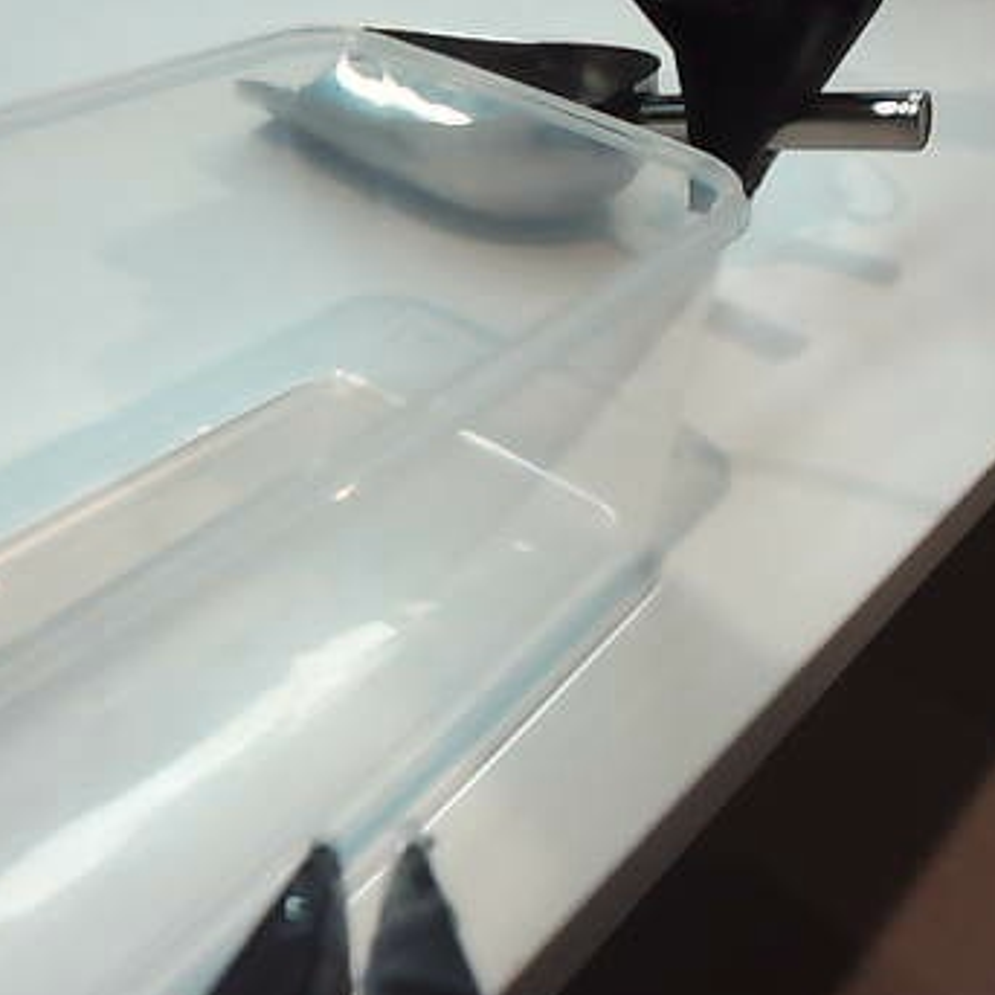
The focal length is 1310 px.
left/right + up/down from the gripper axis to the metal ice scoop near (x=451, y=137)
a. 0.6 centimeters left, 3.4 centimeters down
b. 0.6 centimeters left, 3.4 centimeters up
a.
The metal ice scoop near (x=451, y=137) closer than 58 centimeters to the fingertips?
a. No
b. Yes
b.
